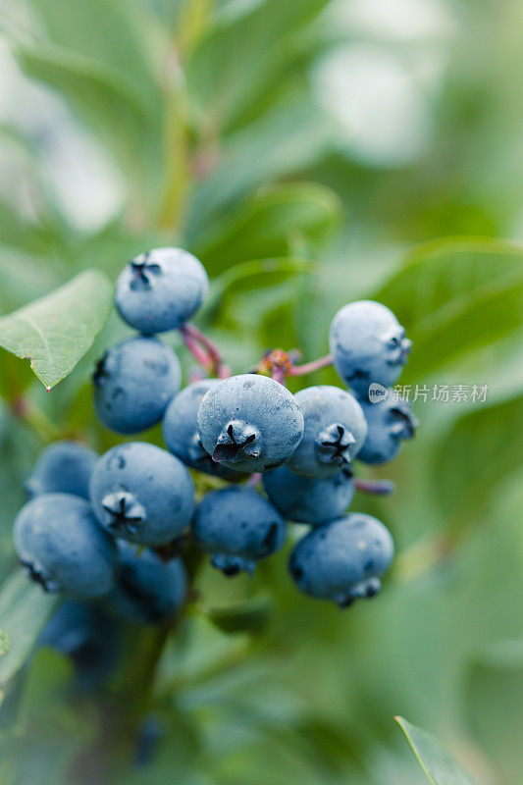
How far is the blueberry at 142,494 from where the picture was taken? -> 0.167 m
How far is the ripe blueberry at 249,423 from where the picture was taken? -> 0.157 m
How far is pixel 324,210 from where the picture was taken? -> 0.234 m
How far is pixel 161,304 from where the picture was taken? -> 0.178 m
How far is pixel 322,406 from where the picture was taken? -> 0.167 m
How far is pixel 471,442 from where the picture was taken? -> 0.240 m
